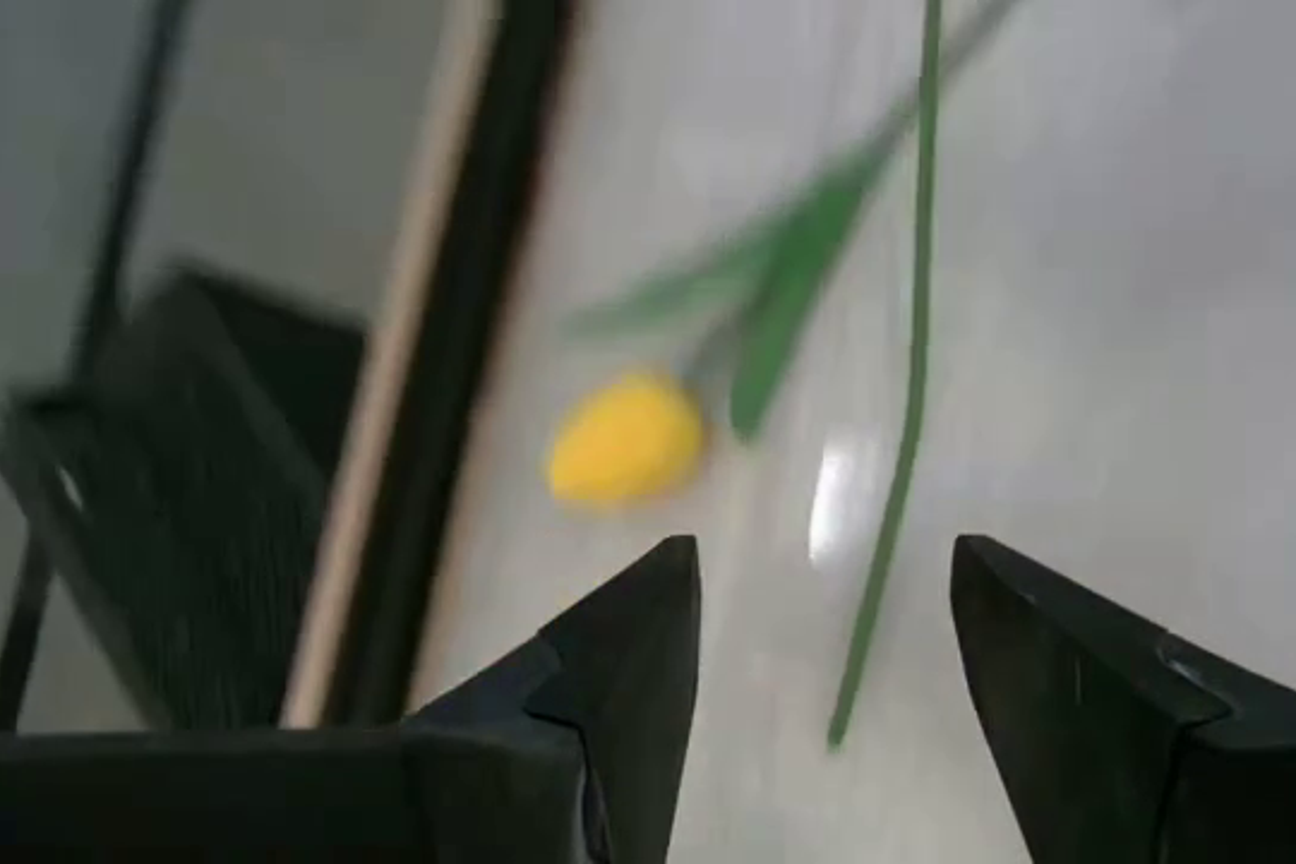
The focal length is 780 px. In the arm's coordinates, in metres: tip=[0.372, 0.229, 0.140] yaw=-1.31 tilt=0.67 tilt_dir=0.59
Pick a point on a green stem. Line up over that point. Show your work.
Green stem: pixel (867, 620)
Spot straight below the gripper: (900, 620)
Offset right in the picture ≈ -0.009 m
Offset up in the picture ≈ 0.000 m
Picture right, in the arm's axes = (cos(yaw), sin(yaw)) = (cos(-1.31), sin(-1.31)) = (0.258, -0.966)
Picture up, in the arm's axes = (-sin(yaw), cos(yaw)) = (0.966, 0.258)
Move = offset right · picture right + offset up · picture up = -0.009 · (0.258, -0.966) + 0.000 · (0.966, 0.258) = (-0.002, 0.009) m
Target = tip + move = (0.372, 0.229) + (-0.002, 0.009) = (0.370, 0.238) m
Distance to move = √((-0.002)² + 0.009²) = 0.009 m
Lined up already (within 0.02 m)? 0.009 < 0.02, so yes
